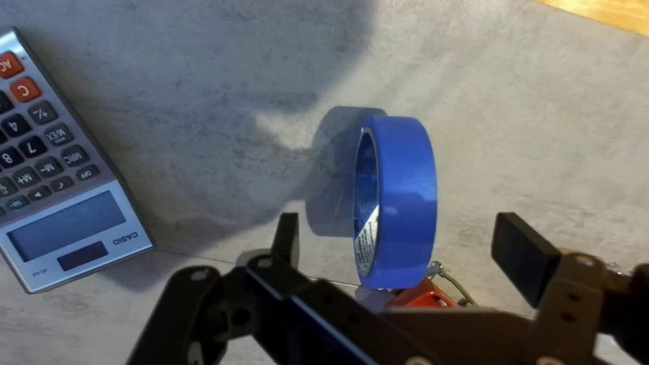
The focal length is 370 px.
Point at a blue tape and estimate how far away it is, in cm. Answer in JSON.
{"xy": [410, 203], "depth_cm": 15.8}
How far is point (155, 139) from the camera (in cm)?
23.6
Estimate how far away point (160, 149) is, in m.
0.240
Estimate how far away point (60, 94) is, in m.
0.213
